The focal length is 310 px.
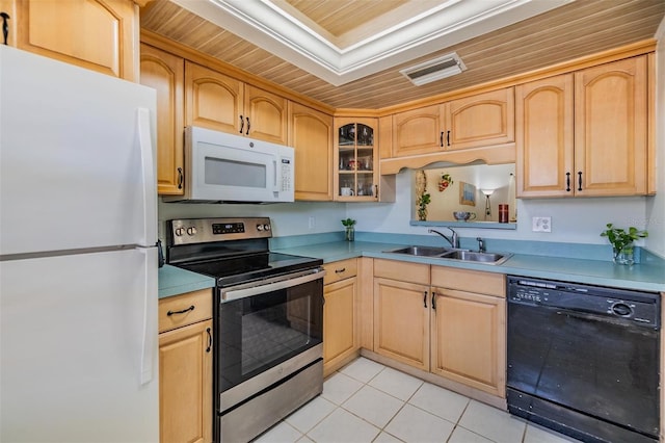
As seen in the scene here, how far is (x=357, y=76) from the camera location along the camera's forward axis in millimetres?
2123

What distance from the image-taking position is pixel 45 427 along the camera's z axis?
971 mm

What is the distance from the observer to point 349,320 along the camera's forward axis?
8.20 feet

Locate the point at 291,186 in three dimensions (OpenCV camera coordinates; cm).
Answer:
(-29, -25, 223)

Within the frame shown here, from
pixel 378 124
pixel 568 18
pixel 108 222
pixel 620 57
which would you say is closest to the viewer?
pixel 108 222

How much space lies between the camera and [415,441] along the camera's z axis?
1.70 m

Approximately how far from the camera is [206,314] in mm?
1535

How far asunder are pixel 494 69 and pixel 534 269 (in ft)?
4.21

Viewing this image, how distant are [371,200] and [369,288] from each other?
2.65 feet

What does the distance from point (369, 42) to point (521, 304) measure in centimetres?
180

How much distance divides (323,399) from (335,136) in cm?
207

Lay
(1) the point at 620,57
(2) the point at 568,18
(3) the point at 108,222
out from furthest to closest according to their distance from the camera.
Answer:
(1) the point at 620,57
(2) the point at 568,18
(3) the point at 108,222

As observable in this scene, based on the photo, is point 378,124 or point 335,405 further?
point 378,124

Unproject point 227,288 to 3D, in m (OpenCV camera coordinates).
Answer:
(-0.52, 0.33, 1.56)

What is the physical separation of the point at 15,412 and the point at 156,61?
160cm

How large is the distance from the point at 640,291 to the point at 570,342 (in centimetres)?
42

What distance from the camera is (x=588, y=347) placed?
1.65 m

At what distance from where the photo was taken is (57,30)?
114 centimetres

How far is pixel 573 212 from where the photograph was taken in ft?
7.14

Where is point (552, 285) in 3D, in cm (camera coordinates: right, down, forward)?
(122, 35, 174)

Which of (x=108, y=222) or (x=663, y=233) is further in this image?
(x=663, y=233)

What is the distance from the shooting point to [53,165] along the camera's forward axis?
0.96 m

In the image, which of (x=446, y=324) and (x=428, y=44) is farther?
(x=446, y=324)
